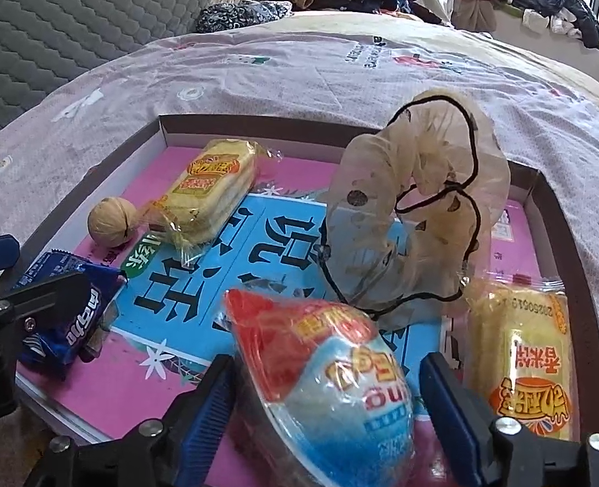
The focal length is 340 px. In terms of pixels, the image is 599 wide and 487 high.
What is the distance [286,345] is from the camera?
88mm

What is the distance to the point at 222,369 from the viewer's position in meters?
0.100

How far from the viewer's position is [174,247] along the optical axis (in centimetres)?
18.7

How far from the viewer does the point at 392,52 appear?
497 mm

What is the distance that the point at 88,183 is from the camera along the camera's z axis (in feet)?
0.667

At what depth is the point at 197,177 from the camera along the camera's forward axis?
19.3 cm

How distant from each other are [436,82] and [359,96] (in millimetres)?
139

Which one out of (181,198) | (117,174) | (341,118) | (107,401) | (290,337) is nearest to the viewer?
(290,337)

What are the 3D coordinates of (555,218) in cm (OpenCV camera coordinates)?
(15.3, -1.9, 16.1)

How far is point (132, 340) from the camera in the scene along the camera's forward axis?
0.144m

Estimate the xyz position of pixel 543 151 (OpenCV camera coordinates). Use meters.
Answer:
(0.229, -0.095, 0.254)

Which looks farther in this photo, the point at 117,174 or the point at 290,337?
the point at 117,174

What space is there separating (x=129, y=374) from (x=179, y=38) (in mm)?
741

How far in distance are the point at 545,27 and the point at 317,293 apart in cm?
271.6

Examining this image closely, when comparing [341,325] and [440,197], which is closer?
[341,325]

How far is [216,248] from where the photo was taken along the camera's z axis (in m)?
0.184

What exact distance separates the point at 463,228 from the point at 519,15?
2626mm

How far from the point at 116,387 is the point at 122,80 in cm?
50.4

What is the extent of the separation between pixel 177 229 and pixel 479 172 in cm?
15.2

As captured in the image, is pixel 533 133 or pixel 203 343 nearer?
pixel 203 343

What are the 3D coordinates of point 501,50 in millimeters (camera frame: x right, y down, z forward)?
(620, -641, 813)

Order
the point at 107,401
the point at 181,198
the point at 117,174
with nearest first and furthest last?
the point at 107,401
the point at 181,198
the point at 117,174

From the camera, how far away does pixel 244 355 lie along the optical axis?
0.090 metres
